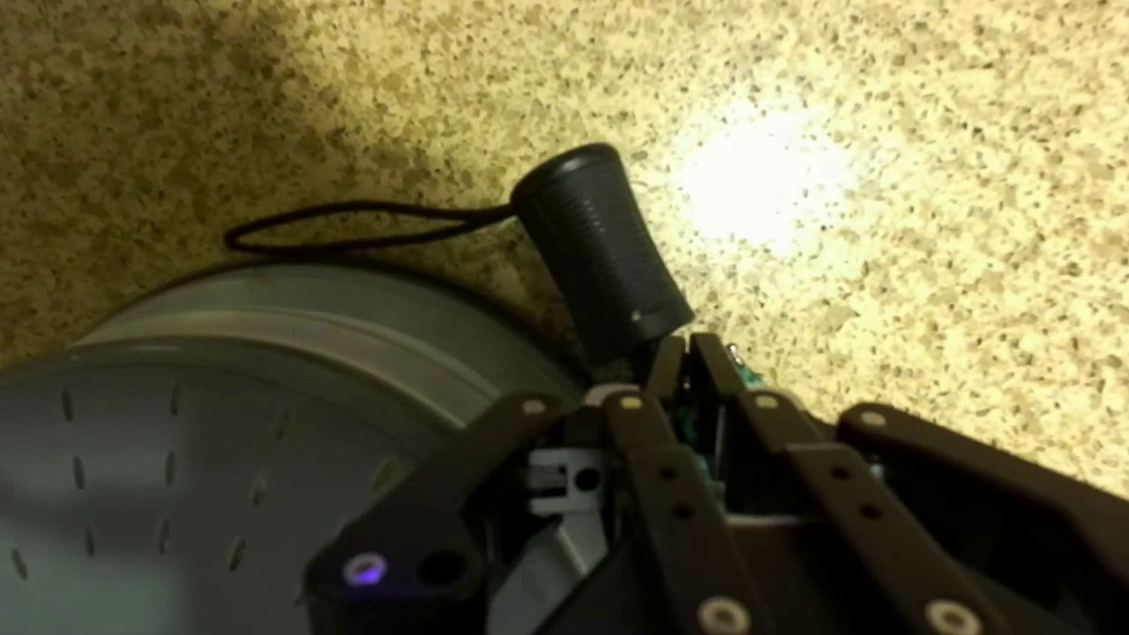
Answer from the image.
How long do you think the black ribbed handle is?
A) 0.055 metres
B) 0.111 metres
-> A)
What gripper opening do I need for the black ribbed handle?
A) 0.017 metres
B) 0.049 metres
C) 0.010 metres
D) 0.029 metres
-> D)
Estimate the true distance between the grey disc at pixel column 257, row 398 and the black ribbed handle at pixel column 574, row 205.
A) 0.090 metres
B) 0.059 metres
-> A)
